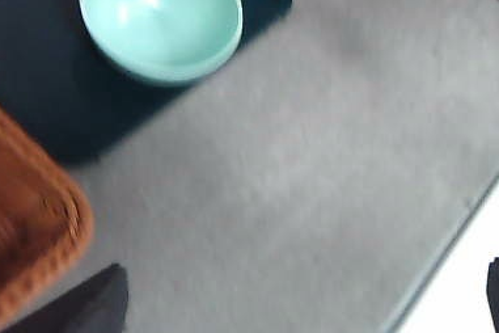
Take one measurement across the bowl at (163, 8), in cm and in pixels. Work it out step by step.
Actual span ~ 12.6 cm
Edge pixels: (80, 8), (241, 8)
Span in pixels = 241 - 80 = 161 px
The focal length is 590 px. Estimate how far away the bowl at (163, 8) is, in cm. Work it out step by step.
Depth = focal length * actual span / span in pixels = 590 * 12.6 / 161 = 46.2 cm
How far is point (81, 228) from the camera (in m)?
0.372
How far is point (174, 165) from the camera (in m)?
0.471
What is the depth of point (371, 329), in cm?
48.2
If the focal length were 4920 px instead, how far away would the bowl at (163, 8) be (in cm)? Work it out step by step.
Depth = focal length * actual span / span in pixels = 4920 * 12.6 / 161 = 385.0 cm
